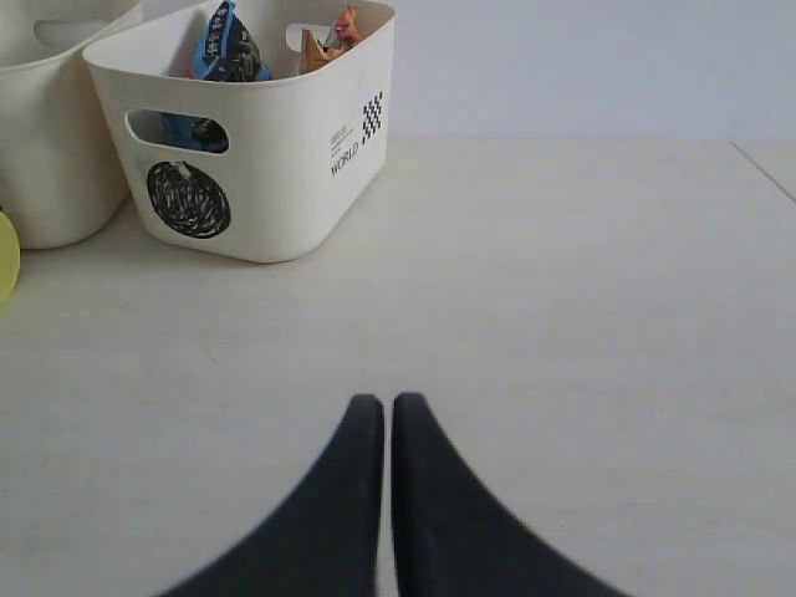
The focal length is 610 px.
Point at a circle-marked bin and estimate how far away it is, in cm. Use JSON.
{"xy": [264, 202], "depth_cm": 42.9}
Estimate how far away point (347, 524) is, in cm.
7.3
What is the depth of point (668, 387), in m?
0.367
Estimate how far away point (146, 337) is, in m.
0.402
